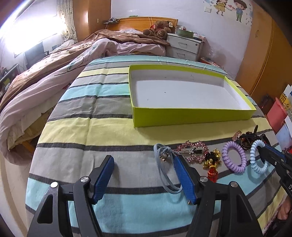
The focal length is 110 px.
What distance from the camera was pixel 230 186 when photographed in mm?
58

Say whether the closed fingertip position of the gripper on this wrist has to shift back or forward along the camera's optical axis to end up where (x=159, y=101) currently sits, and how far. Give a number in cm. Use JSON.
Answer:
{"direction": "forward", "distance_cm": 5.6}

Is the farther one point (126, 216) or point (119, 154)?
point (119, 154)

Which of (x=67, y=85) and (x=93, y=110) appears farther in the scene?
(x=67, y=85)

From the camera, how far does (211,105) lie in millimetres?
195

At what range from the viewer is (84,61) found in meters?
0.473

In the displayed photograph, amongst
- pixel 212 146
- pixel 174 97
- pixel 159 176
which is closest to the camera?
pixel 159 176

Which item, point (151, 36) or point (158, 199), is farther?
point (151, 36)

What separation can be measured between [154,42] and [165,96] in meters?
1.136

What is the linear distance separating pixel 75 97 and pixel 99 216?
0.657ft

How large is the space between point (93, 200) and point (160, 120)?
11.8 centimetres

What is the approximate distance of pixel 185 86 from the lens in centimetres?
22.8

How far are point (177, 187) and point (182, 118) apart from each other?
0.290 feet

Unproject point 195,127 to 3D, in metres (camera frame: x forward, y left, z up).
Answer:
(0.159, -0.078, 0.001)

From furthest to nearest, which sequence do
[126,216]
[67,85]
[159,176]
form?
1. [67,85]
2. [159,176]
3. [126,216]

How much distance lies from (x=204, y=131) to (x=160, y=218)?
133 millimetres

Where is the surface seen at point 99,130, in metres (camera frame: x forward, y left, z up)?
(0.143, 0.061, -0.004)

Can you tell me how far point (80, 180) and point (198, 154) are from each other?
0.430 ft

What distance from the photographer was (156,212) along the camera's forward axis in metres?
0.087

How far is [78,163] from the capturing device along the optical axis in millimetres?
111

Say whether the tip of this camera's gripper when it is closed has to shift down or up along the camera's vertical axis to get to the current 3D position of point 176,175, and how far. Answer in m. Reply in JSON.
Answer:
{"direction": "down", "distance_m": 0.018}

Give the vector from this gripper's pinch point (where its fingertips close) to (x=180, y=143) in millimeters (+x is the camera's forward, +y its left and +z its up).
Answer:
(11, -48, 14)

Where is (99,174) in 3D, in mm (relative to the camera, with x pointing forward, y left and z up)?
(80, 37, -38)

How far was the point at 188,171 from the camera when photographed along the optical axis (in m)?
0.083

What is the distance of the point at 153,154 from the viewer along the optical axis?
12.9cm

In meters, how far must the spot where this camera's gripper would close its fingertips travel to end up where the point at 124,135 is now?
0.038

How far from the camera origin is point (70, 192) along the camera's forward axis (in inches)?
2.32
